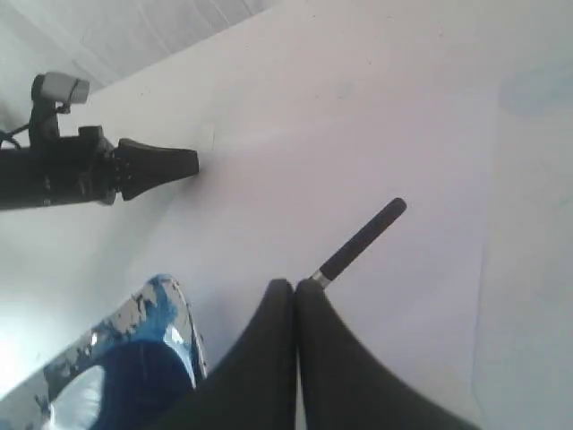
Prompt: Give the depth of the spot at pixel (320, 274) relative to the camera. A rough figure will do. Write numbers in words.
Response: twenty-eight centimetres

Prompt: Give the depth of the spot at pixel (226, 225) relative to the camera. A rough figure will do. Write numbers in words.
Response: thirty-seven centimetres

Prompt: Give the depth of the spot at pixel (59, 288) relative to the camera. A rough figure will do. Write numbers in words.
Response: forty-seven centimetres

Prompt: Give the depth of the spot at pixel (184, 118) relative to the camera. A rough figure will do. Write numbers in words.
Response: fifty-four centimetres

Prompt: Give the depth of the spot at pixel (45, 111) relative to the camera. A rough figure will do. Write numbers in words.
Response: thirty-nine centimetres

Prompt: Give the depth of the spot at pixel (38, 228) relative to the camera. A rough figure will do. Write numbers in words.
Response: sixty centimetres

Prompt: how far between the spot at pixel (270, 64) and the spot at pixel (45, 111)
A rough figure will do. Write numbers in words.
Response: twenty-three centimetres

